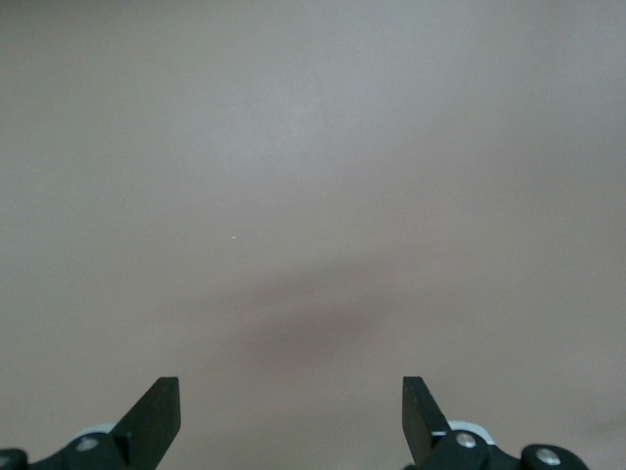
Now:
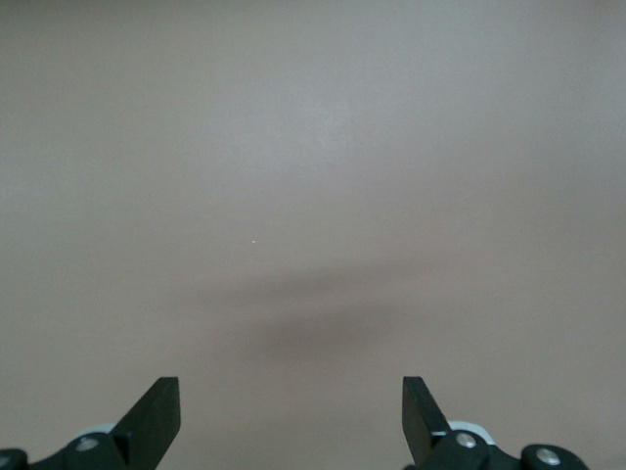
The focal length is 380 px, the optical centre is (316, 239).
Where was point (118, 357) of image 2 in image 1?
[111, 367]
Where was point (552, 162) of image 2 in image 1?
[526, 128]
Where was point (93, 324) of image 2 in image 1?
[82, 336]
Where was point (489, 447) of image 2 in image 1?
on the gripper
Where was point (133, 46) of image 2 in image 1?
[92, 50]
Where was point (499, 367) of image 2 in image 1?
[493, 340]
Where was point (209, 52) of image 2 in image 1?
[170, 49]
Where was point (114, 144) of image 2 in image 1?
[84, 152]
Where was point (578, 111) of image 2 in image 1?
[548, 74]
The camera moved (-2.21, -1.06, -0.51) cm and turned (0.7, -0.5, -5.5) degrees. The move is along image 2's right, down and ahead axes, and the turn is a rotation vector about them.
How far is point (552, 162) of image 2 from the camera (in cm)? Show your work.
In image 1: (526, 128)
Lens distortion: small
Without the rotation = (526, 128) rotated by (-0.7, 0.5, 5.5) degrees = (539, 153)
Disparity in x = 539 - 552 = -13 px
Pixels from centre = 539 - 316 = 223 px
Depth = (focal length * move right - pixels from centre * move ahead) / disparity = (380 * (-2.21) - 223 * (-0.51)) / (-13) = (-839.8 - (-113.73)) / (-13) = -726.07 / (-13) = 55.9 cm
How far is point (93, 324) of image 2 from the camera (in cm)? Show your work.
In image 1: (82, 336)
Lens distortion: small
Without the rotation = (82, 336) rotated by (-0.7, 0.5, 5.5) degrees = (77, 318)
Disparity in x = 77 - 93 = -16 px
Pixels from centre = 77 - 316 = -239 px
Depth = (focal length * move right - pixels from centre * move ahead) / disparity = (380 * (-2.21) - (-239) * (-0.51)) / (-16) = (-839.8 - 121.89) / (-16) = -961.69 / (-16) = 60.1 cm
